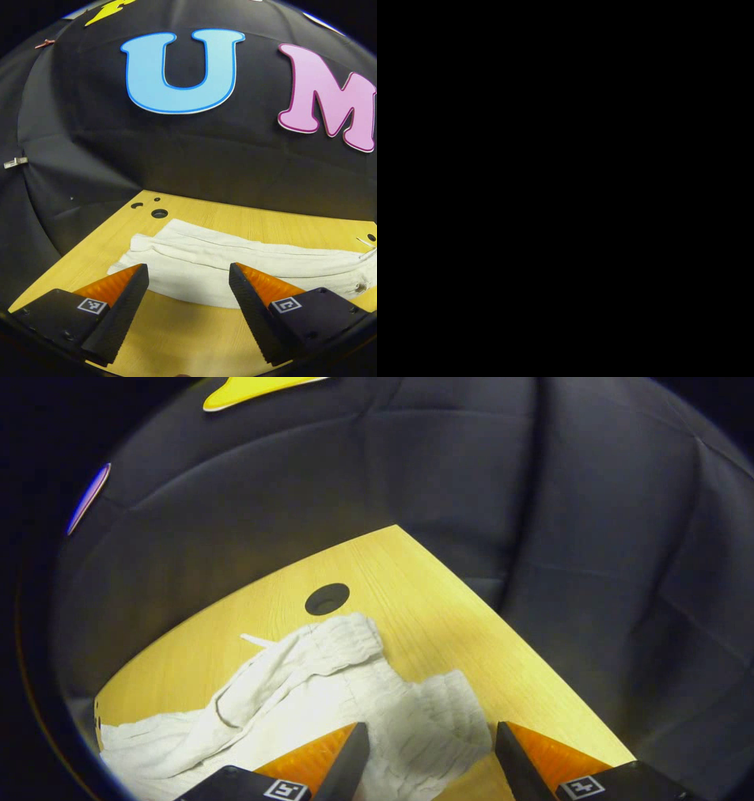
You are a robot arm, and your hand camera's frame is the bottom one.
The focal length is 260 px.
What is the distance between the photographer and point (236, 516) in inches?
13.16

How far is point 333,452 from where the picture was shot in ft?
1.099

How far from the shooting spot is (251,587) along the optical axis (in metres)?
0.426

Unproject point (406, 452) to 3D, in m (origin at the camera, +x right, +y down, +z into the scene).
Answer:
(0.036, -0.266, 0.373)

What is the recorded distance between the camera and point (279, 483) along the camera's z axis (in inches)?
13.13

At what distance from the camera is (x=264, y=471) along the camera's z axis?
1.006 feet

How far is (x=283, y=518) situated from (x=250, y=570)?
118 millimetres

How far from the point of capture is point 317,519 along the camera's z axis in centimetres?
40.9

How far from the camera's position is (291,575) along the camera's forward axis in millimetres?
416

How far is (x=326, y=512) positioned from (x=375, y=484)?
9.9cm

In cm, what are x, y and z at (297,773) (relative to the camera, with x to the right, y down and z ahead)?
(-4.1, 8.7, 7.9)

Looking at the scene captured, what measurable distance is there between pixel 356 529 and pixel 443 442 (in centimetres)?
23.6

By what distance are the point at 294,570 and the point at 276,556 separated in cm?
4.4

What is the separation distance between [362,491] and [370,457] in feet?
0.228

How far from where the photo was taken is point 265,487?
32.7 cm

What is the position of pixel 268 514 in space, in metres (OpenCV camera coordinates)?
(-0.175, -0.136, 0.360)

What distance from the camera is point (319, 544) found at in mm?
446

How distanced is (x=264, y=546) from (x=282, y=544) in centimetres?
3.1
